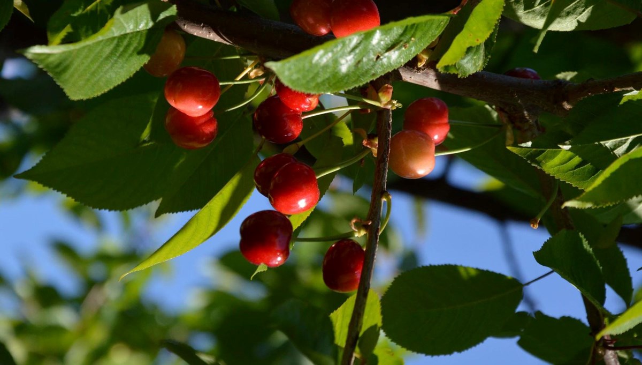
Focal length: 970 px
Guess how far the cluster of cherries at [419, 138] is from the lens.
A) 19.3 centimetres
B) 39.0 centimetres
B) 39.0 centimetres
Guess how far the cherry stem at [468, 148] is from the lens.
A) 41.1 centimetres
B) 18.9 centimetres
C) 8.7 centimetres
A) 41.1 centimetres
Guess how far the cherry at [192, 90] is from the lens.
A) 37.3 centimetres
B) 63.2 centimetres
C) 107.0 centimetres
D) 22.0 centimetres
A) 37.3 centimetres
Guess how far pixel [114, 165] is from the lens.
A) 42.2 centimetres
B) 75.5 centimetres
A) 42.2 centimetres
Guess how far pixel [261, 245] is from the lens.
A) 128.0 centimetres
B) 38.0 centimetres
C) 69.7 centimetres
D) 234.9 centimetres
B) 38.0 centimetres
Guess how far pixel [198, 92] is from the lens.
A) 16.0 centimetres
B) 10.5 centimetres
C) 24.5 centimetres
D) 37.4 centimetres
D) 37.4 centimetres
